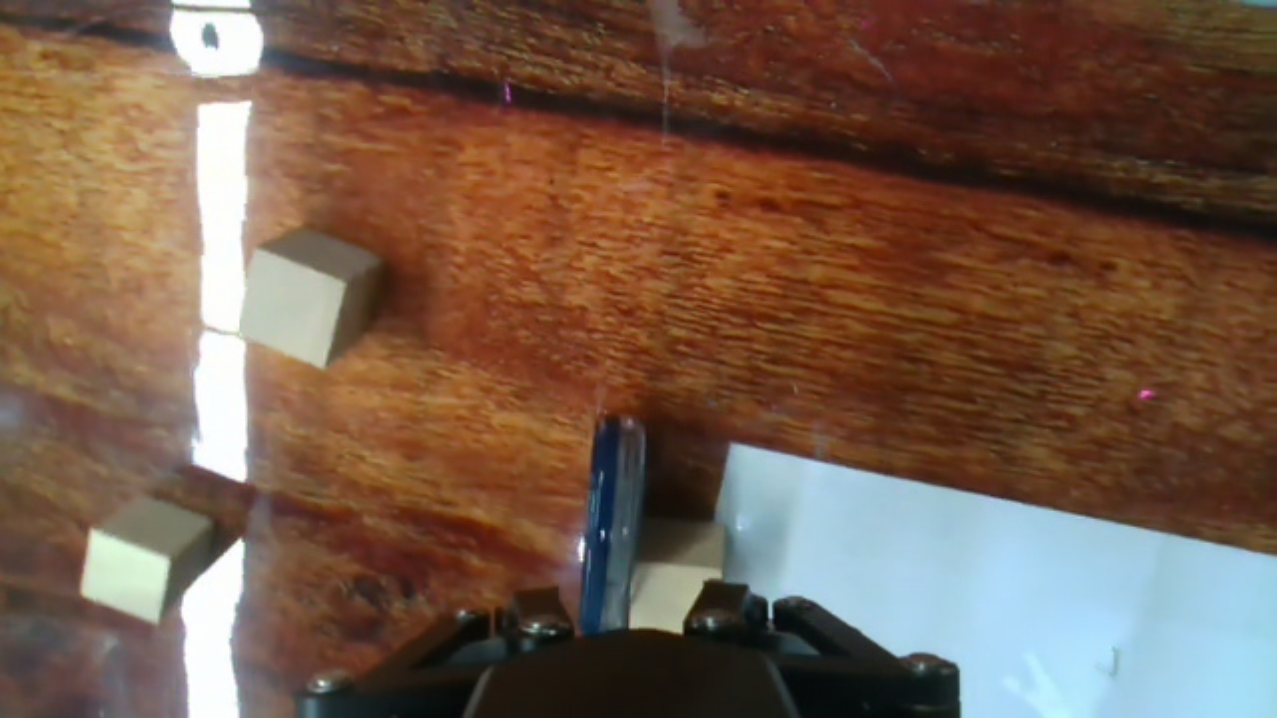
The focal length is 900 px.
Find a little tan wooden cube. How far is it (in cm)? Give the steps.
Pixel: (312, 272)
Opposite edges: (248, 272), (369, 319)
Size in pixels = √((369 - 248)² + (319 - 272)²) = 130 px
Actual size ≈ 4.0 cm
Depth = focal length × actual size / size in pixels = 900 × 4.0 / 130 = 27.7 cm
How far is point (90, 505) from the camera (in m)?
0.349
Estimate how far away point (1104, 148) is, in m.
0.266
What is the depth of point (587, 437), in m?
0.316
